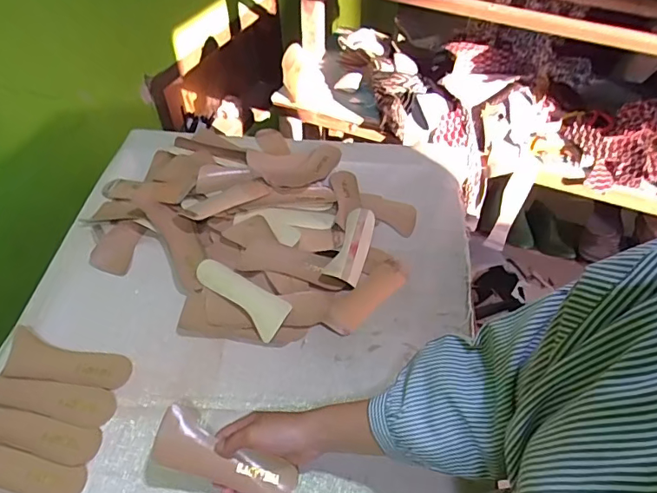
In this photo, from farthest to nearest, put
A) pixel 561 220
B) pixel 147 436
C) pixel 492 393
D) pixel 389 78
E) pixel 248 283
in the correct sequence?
pixel 561 220 → pixel 389 78 → pixel 248 283 → pixel 147 436 → pixel 492 393

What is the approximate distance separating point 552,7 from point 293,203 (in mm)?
781

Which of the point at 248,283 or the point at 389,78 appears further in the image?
the point at 389,78

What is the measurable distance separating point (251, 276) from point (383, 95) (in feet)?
2.120

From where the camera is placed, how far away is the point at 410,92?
1.117 m

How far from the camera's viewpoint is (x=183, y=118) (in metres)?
1.489

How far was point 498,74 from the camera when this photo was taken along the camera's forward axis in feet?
3.730

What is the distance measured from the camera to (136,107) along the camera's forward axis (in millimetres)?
1244

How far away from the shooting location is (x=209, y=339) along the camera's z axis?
0.644 m

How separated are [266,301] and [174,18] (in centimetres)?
88.7

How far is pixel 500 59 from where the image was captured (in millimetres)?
1128

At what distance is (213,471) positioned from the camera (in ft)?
1.665

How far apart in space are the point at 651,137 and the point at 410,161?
550 mm

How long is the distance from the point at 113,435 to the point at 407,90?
0.885 metres

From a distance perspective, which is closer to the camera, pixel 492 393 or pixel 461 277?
pixel 492 393

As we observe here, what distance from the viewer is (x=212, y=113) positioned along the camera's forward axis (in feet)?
5.452

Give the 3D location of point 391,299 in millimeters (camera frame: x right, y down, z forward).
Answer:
(88, 74, 682)

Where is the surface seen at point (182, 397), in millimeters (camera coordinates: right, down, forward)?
(-174, 180, 600)

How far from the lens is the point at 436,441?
42.8 cm

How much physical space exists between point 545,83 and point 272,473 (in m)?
1.078

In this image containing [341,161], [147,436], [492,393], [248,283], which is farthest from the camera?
[341,161]

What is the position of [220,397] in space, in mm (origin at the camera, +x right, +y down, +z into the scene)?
(-129, 179, 596)

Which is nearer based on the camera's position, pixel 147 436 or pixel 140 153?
pixel 147 436
